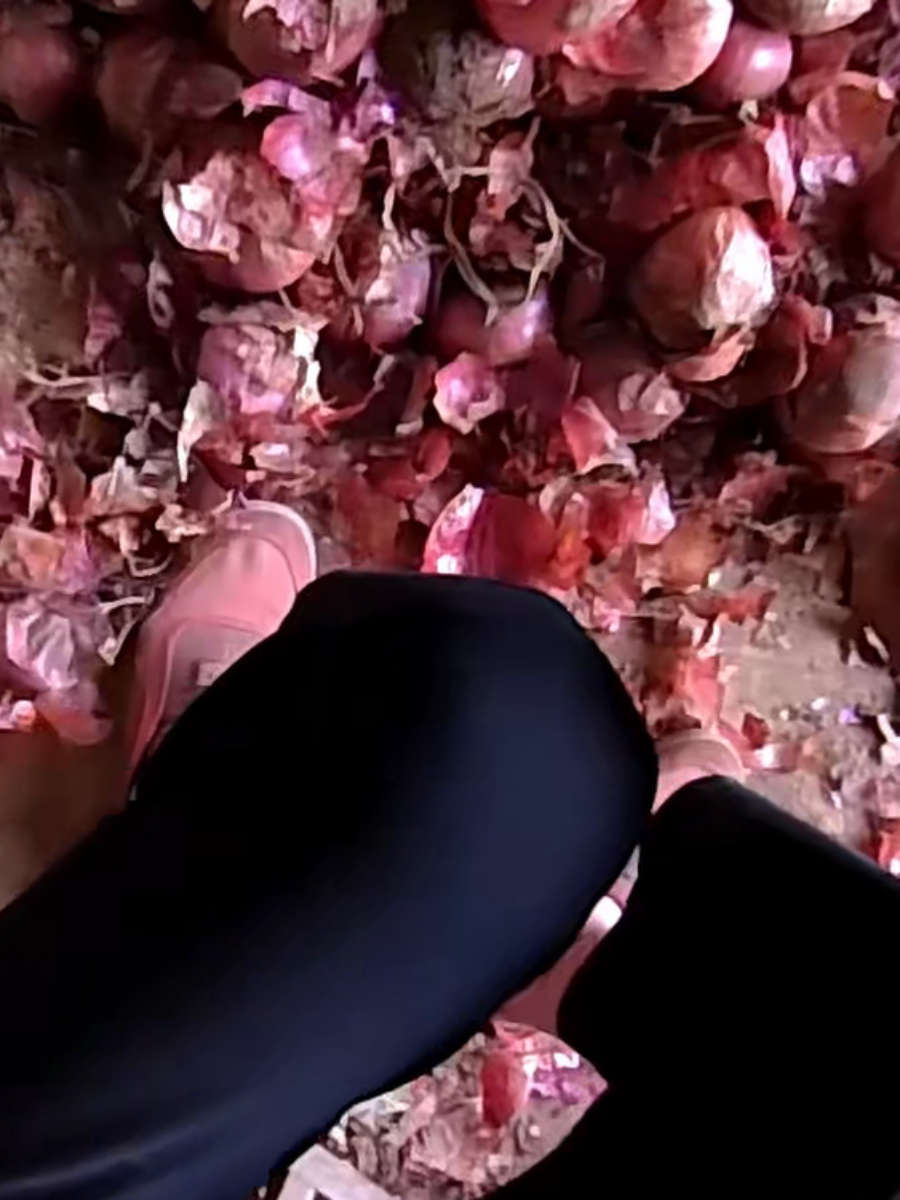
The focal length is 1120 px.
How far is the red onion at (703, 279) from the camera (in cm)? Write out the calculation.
Edge pixels: (632, 305), (770, 250)
True span ≈ 8.3 cm
Span in pixels = √((770 - 632)² + (305 - 250)²) = 149 px
Depth = focal length · true span / span in pixels = 1120 · 8.3 / 149 = 62.4 cm
